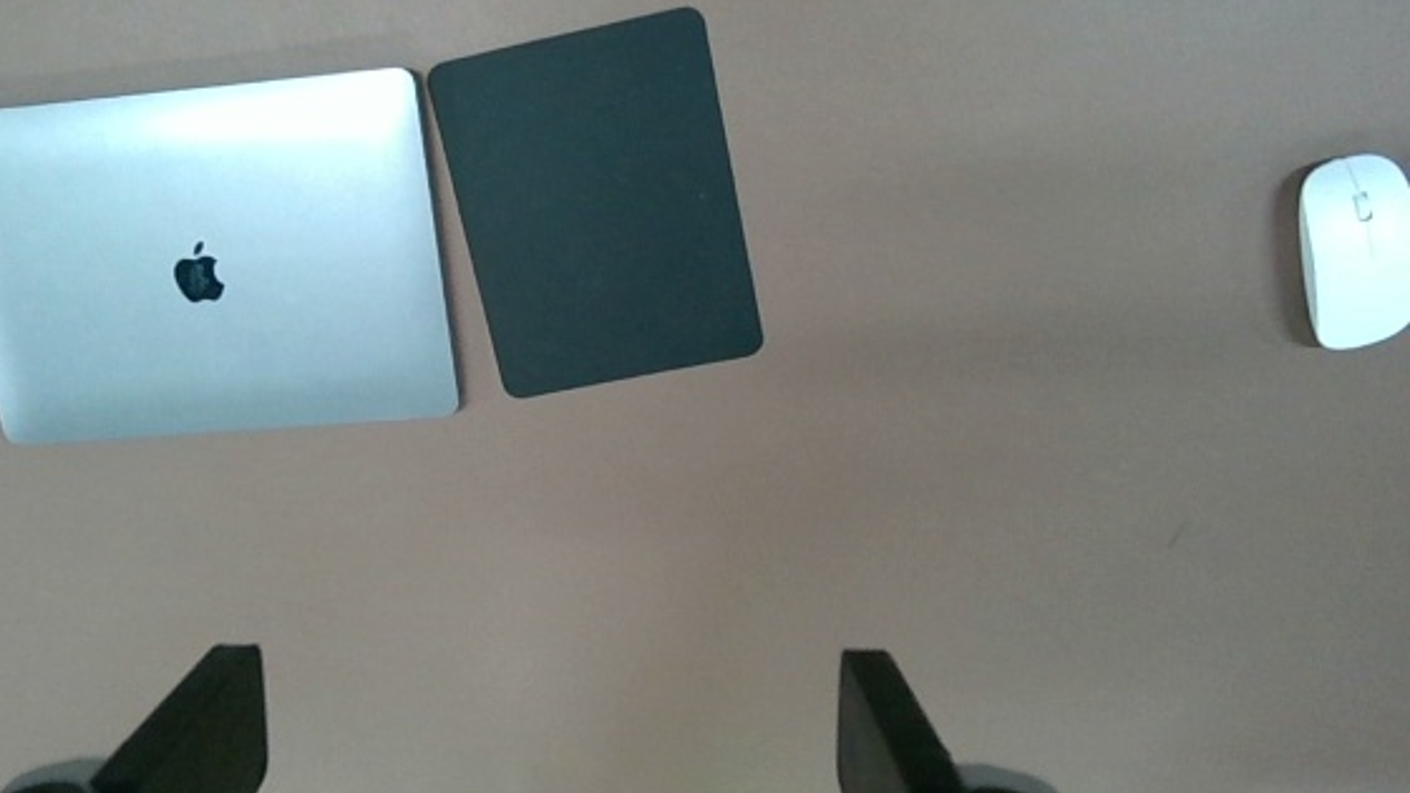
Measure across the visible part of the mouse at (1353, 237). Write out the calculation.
Real span ≈ 11.1 cm
Endpoints: (1353, 157), (1353, 348)
Span in pixels = 348 - 157 = 191 px
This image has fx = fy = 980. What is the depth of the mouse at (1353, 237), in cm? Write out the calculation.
Depth = focal length × real span / span in pixels = 980 × 11.1 / 191 = 57.0 cm
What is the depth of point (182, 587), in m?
0.662
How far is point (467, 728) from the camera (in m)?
0.678
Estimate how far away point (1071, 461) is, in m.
0.607
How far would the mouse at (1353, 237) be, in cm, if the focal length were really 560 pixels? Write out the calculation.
Depth = focal length × real span / span in pixels = 560 × 11.1 / 191 = 32.5 cm
